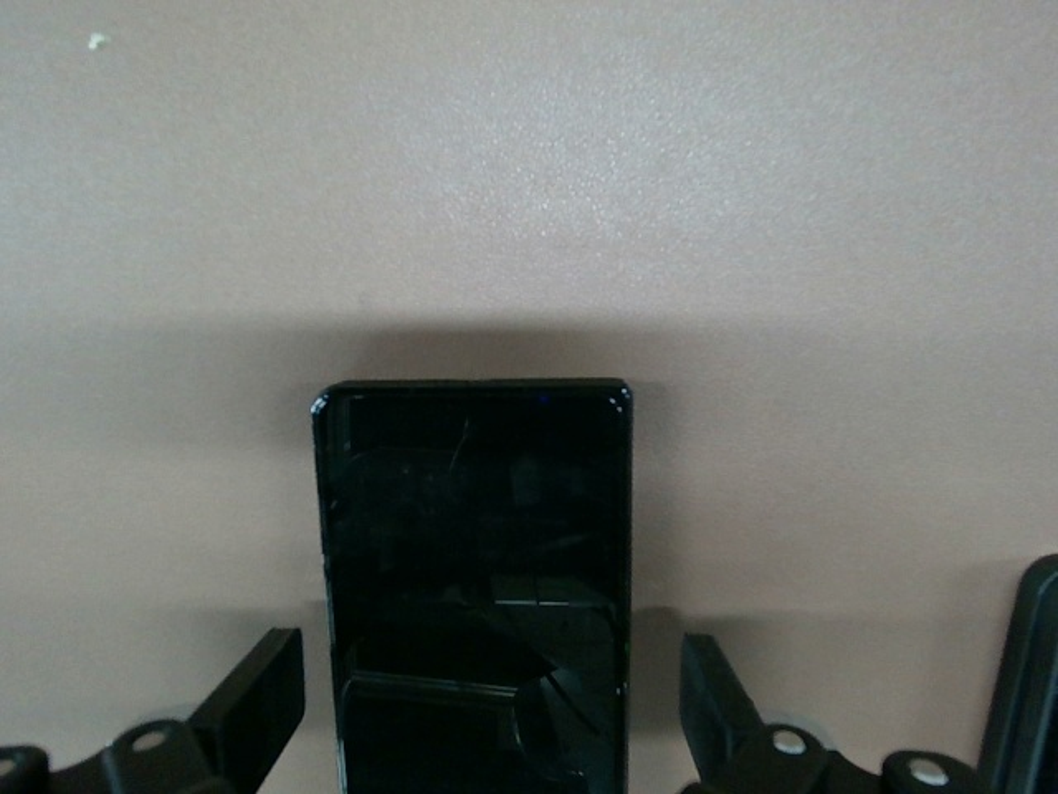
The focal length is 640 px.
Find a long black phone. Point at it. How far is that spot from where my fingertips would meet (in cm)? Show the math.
Where the fingertips would meet: pixel (493, 646), depth ≈ 16.4 cm
Long black phone: pixel (473, 581), depth ≈ 14.5 cm
Ahead = object depth - fingertip depth = 14.5 - 16.4 = -1.9 cm
Right of the fingertips ≈ -0.3 cm
Down from the fingertips ≈ -2.2 cm
Distance = √(ahead² + right² + down²) = √((-1.9)² + (-0.3)² + (-2.2)²) = 2.9 cm
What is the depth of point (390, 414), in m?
0.140
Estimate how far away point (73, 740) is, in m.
0.169
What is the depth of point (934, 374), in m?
0.146
